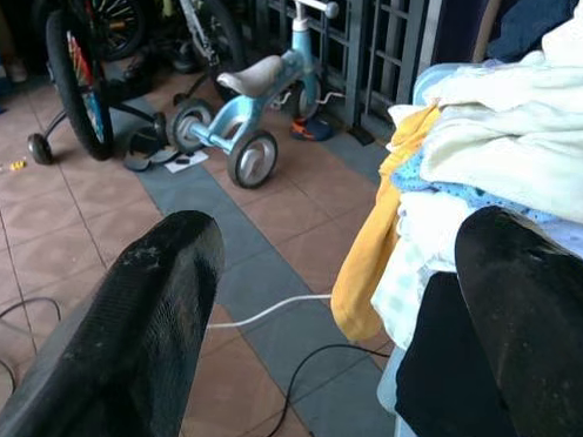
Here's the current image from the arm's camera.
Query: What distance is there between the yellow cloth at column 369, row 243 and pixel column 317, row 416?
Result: 574 millimeters.
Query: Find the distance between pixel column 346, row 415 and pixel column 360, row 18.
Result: 1053 millimeters.
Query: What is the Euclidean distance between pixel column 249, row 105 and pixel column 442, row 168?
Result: 1119 millimeters.
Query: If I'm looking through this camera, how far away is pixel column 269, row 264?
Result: 1154 millimeters.
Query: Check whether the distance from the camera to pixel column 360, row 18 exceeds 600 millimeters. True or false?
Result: True.
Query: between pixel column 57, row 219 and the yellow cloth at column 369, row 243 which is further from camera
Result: Pixel column 57, row 219.
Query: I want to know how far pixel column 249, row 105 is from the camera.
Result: 1363 millimeters.
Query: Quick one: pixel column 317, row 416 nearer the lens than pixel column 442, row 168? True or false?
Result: False.
